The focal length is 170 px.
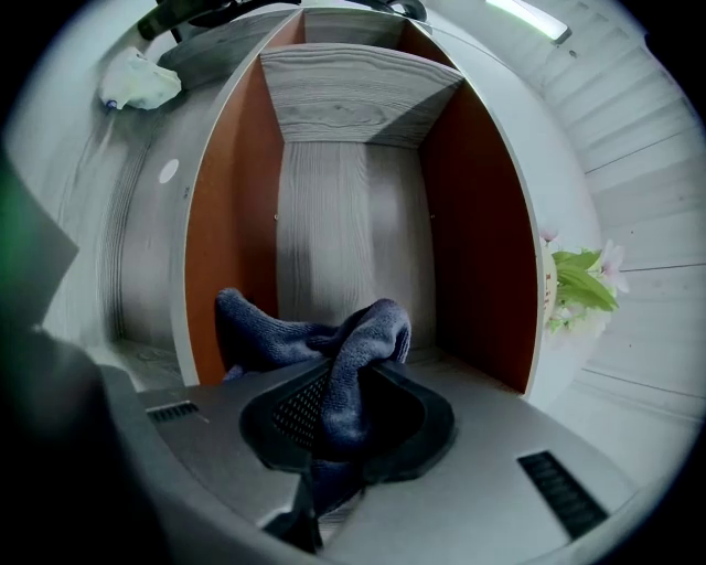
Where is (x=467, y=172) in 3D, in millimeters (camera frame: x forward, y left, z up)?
(134, -115, 107)

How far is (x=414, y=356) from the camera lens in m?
0.185

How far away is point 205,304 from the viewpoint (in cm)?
7.2

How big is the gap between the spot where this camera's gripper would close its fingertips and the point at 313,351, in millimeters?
20

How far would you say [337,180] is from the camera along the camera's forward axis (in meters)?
0.204

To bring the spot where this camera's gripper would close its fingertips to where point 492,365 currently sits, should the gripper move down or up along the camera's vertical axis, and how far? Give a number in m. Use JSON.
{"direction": "down", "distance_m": 0.026}

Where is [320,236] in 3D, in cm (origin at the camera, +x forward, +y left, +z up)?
(19.9, 4.0, 5.0)

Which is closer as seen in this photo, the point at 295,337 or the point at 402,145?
the point at 295,337

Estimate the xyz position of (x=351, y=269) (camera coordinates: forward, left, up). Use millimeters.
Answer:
(201, 3, 10)

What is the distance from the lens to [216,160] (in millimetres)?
71

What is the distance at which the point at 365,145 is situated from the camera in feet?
0.693

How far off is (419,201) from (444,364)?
211 mm

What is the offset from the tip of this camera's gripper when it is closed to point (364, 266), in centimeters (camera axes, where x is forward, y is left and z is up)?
(9.7, -2.1, 6.7)

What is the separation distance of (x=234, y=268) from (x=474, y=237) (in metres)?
0.207

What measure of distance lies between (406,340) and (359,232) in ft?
0.472

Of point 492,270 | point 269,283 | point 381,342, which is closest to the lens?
point 381,342

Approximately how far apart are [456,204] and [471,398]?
0.187 m

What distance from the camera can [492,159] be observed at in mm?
100

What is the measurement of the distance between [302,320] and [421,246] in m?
0.180

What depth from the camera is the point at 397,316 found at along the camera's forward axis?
0.102 meters

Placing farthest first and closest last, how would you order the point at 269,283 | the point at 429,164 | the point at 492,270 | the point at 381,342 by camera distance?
the point at 429,164 > the point at 269,283 > the point at 492,270 > the point at 381,342

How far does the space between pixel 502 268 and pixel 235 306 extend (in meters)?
0.203

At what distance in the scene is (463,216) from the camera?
0.151 m

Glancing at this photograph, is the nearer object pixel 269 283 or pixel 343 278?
pixel 269 283

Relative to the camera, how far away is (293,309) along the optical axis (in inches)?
7.51

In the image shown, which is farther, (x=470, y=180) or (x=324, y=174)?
(x=324, y=174)

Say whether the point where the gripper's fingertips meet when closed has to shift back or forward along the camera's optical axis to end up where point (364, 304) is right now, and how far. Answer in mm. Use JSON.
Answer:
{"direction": "forward", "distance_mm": 95}
